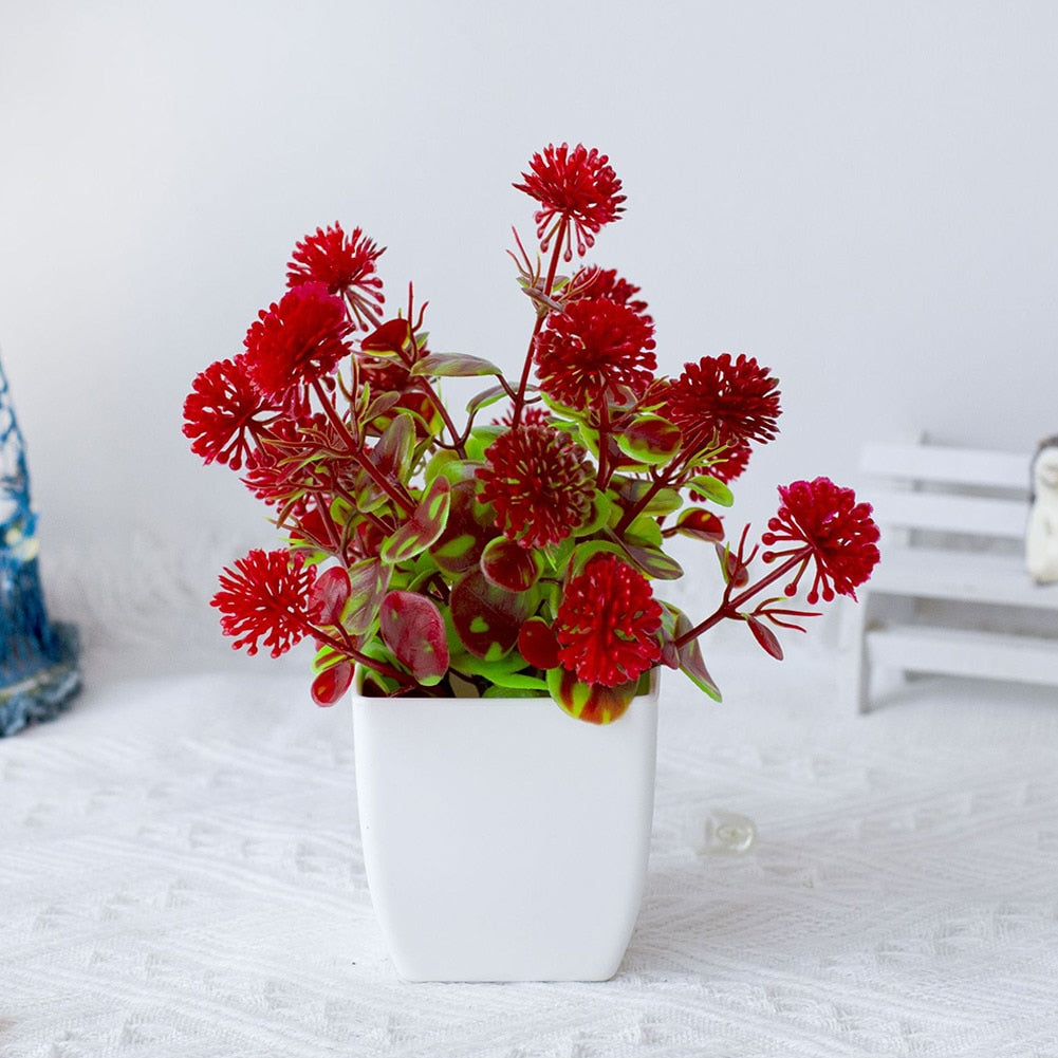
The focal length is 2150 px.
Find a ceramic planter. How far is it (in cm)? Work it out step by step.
Location: (504, 835)
Opposite edges: (356, 769), (641, 894)
Apparent size = sqrt((641 - 356)^2 + (894 - 769)^2) = 311 px
Physical size: about 7.7 cm
Depth = focal length * physical size / apparent size = 2150 * 7.7 / 311 = 53.2 cm
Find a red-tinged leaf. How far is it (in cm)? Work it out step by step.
Location: (463, 532)
Opposite edges: (451, 575), (476, 483)
Apparent size = sqrt((476 - 451)^2 + (575 - 483)^2) = 95 px
Physical size: about 2.3 cm
Depth = focal length * physical size / apparent size = 2150 * 2.3 / 95 = 52.1 cm
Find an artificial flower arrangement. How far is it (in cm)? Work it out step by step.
Location: (501, 482)
Opposite edges: (184, 429), (872, 541)
Apparent size = sqrt((872 - 184)^2 + (541 - 429)^2) = 697 px
Physical size: about 16.7 cm
Depth = focal length * physical size / apparent size = 2150 * 16.7 / 697 = 51.5 cm
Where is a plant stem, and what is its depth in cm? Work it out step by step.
Location: (539, 320)
Opposite edges: (513, 424), (567, 217)
Apparent size = sqrt((567 - 513)^2 + (424 - 217)^2) = 214 px
Physical size: about 5.2 cm
Depth = focal length * physical size / apparent size = 2150 * 5.2 / 214 = 52.2 cm
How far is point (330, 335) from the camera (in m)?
0.480
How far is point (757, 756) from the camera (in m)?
0.738
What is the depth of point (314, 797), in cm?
69.8
